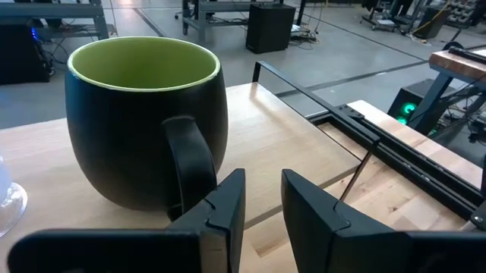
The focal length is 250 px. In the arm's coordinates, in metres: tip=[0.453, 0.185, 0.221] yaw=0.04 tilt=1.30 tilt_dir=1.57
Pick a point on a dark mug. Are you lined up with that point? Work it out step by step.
Dark mug: at (145, 114)
Going straight down, the gripper lands: below the image
Gap right in the image: about -0.063 m
Gap up in the image: about 0.032 m
Image right, in the arm's axes = (cos(yaw), sin(yaw)) = (cos(0.04), sin(0.04)) = (0.999, 0.040)
Image up, in the arm's axes = (-sin(yaw), cos(yaw)) = (-0.040, 0.999)
Move = gap right * image right + gap up * image up = -0.063 * (0.999, 0.040) + 0.032 * (-0.040, 0.999) = (-0.064, 0.029) m
Goal = tip + move = (0.453, 0.185) + (-0.064, 0.029) = (0.389, 0.214) m
Length of the move = sqrt((-0.064)^2 + 0.029^2) = 0.070 m
Lined up (within 0.02 m)? 0.070 >= 0.02, so no
